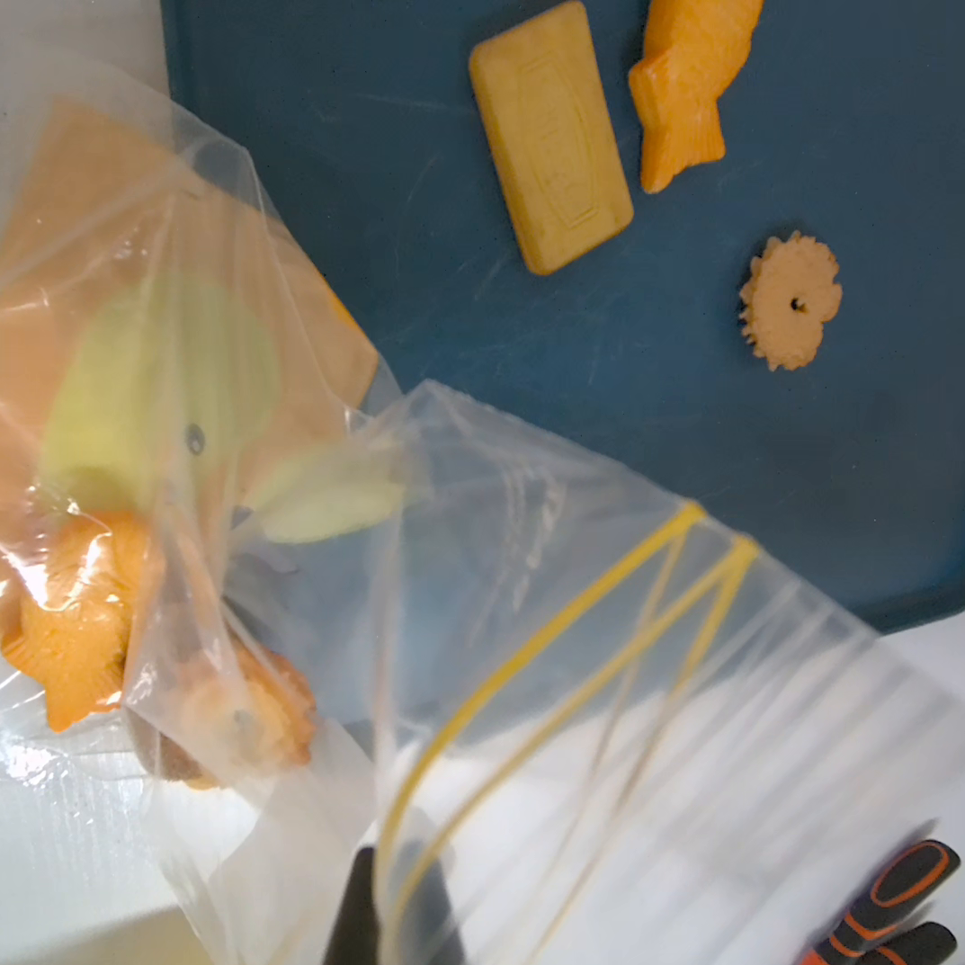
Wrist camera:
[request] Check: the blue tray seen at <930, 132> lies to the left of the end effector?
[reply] Nope
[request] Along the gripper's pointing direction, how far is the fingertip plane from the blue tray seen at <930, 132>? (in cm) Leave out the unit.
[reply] 19.6
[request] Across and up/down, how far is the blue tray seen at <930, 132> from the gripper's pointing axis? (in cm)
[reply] right by 19.5, up by 11.2
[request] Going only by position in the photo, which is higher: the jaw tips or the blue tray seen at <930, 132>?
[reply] The blue tray seen at <930, 132>
